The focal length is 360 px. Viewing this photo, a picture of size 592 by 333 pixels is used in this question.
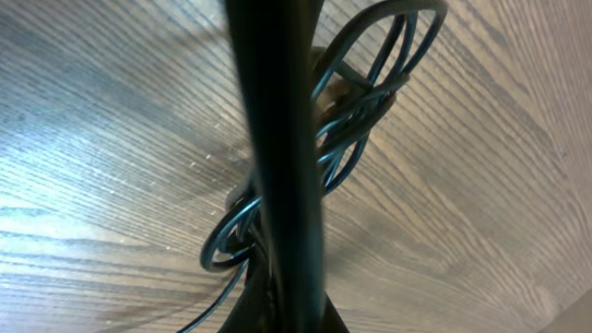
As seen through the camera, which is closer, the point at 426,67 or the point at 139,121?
the point at 139,121

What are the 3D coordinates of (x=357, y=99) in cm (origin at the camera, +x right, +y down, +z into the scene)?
(4.0, -4.4, 23.2)

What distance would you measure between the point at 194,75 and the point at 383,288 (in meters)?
0.330

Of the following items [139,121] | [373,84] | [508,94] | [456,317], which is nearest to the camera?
[139,121]

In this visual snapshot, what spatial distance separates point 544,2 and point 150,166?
31.2cm

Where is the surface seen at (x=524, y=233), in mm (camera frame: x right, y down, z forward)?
(309, 90, 482)

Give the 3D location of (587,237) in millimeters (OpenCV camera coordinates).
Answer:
(477, 116, 586)

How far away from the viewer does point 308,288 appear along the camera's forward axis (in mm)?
76

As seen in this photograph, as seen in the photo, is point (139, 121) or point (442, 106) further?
point (442, 106)

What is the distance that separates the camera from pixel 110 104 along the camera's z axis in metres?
0.188

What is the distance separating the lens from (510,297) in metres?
0.601

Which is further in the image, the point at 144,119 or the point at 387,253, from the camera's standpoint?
the point at 387,253

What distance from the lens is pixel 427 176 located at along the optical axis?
0.331 m

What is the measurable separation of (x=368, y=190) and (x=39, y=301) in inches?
10.16

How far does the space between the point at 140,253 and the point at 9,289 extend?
0.265 feet

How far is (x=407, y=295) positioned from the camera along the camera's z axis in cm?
44.8

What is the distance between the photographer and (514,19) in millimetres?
267

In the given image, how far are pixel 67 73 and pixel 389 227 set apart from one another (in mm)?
293

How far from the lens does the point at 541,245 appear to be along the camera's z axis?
0.528 m

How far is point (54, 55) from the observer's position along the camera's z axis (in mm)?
166

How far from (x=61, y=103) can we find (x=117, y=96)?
0.027 m

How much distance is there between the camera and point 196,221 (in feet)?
0.836

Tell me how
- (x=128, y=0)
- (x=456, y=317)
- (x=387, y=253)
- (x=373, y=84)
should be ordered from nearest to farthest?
(x=128, y=0), (x=373, y=84), (x=387, y=253), (x=456, y=317)
